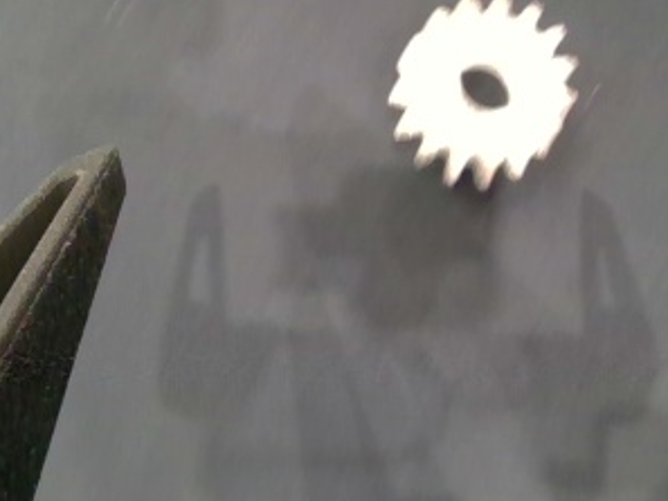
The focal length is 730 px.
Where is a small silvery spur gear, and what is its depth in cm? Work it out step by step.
Pixel: (473, 39)
Opposite edges: (443, 153), (534, 3)
Size in pixels = sqrt((534 - 443)^2 + (153 - 3)^2) = 175 px
Real size ≈ 4.3 cm
Depth = focal length * real size / size in pixels = 730 * 4.3 / 175 = 17.9 cm
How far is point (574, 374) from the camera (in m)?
0.203
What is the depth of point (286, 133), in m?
0.201
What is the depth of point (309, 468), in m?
0.202
